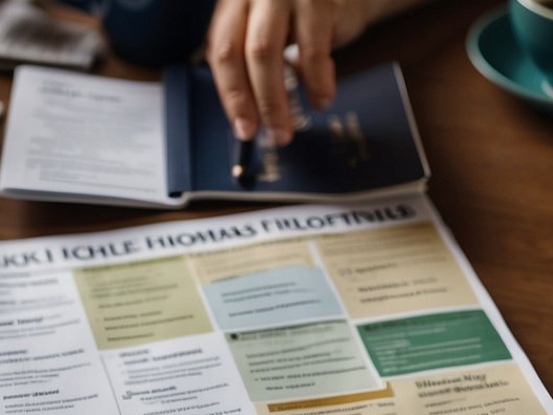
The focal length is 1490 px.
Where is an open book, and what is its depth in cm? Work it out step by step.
Location: (199, 140)
Endpoints: (4, 140), (417, 144)
Apparent size = sqrt((417 - 4)^2 + (144 - 140)^2) = 413 px
Real size ≈ 23.3 cm
Depth = focal length * real size / apparent size = 1490 * 23.3 / 413 = 84.1 cm
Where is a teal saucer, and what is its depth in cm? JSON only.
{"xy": [552, 102], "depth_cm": 85.0}
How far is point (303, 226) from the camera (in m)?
0.799
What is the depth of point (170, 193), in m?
0.812
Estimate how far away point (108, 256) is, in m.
0.781
